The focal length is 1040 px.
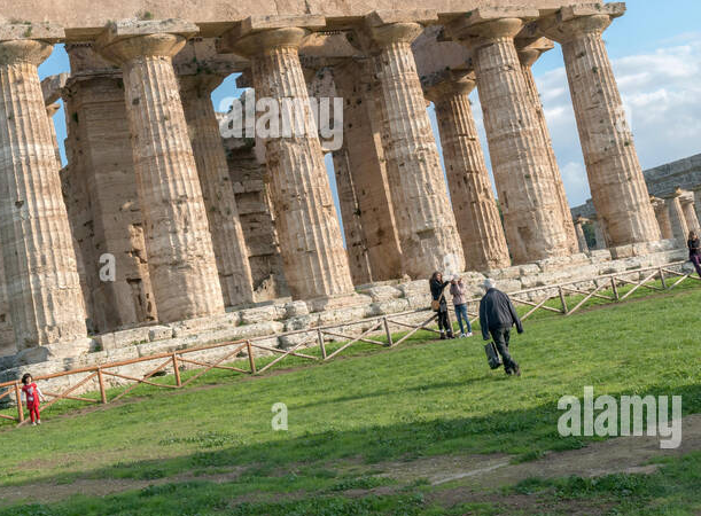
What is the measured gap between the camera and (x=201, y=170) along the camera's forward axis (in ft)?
110

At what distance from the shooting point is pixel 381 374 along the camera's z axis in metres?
20.0

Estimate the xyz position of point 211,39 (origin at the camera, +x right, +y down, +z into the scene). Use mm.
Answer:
(-4348, -6844, 31823)

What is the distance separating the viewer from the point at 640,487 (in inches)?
358

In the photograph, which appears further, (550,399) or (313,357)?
(313,357)

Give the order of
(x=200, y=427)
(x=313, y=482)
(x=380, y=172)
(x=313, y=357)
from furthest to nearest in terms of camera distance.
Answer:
(x=380, y=172) > (x=313, y=357) > (x=200, y=427) > (x=313, y=482)

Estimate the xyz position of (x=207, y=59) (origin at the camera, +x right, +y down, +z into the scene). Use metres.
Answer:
(-4.83, -6.70, 34.25)

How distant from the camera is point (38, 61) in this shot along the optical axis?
2544 cm

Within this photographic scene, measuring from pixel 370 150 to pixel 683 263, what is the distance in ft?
37.0

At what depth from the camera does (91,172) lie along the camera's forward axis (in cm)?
3326

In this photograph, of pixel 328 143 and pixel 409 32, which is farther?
pixel 328 143

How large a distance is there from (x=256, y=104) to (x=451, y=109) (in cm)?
1242

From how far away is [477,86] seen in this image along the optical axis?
108 ft

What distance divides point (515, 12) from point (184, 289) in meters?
14.2

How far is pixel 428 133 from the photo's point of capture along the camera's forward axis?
31.0 meters

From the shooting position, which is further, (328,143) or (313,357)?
(328,143)

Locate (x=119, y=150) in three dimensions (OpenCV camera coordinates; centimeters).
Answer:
(-758, -352, 3345)

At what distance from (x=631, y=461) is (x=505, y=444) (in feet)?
6.29

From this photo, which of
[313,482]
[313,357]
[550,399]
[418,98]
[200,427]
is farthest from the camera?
[418,98]

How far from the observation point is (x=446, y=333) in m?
25.1

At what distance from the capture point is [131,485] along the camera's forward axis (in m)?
12.6

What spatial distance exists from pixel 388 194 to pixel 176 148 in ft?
38.2

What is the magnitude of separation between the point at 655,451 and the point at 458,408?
14.0 ft
